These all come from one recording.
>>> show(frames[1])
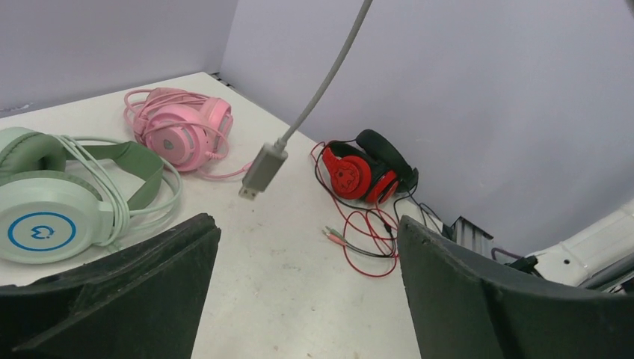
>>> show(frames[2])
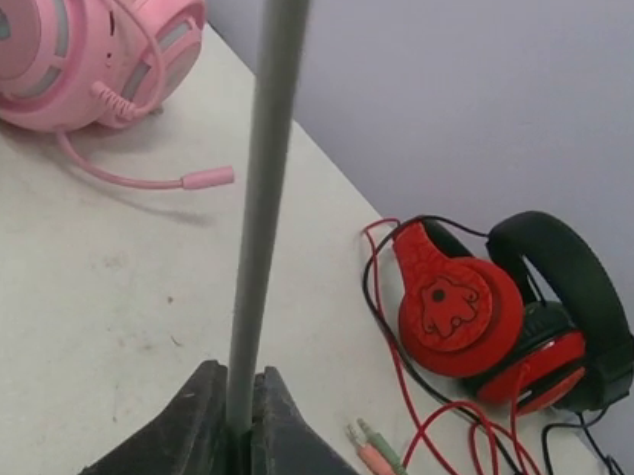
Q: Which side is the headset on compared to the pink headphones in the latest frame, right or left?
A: right
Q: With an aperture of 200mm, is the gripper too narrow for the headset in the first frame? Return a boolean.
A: false
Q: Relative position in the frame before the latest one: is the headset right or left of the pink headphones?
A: right
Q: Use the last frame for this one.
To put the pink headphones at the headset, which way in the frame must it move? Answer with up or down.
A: down
